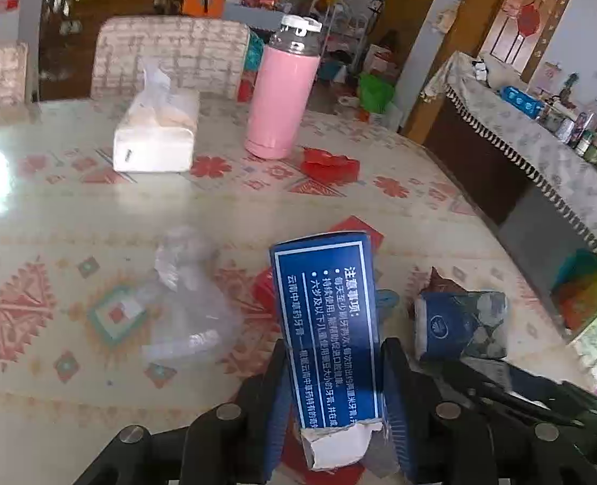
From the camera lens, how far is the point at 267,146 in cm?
40.7

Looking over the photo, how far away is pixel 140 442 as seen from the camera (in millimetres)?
63

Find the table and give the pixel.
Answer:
[19,206]

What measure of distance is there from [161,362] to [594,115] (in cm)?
142.4

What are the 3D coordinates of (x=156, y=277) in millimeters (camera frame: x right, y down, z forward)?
(-116, 26, 250)

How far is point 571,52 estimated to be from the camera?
3.654 ft

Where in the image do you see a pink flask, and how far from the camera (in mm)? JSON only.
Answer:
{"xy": [281, 93], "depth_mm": 360}

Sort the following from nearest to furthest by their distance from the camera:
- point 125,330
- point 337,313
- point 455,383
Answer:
point 337,313 → point 455,383 → point 125,330

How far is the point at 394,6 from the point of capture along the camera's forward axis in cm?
285.5

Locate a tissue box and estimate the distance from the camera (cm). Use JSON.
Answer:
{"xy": [155, 133], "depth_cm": 31.6}

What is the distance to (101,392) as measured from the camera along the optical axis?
0.170m

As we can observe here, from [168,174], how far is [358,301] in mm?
315

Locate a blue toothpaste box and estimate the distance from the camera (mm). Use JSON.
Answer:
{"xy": [328, 329], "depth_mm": 108}

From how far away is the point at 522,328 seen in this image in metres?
0.299

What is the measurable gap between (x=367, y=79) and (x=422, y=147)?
253.0cm

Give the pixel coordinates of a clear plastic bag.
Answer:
(185, 302)

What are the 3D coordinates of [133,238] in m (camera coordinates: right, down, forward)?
(-0.150, -0.005, 0.273)

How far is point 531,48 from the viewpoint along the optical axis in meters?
1.972

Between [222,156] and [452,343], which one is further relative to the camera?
[222,156]

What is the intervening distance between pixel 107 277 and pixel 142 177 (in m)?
0.144

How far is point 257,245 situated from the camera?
303 millimetres

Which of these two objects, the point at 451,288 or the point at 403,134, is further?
the point at 403,134

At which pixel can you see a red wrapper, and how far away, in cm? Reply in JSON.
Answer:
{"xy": [330, 165], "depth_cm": 41.5}
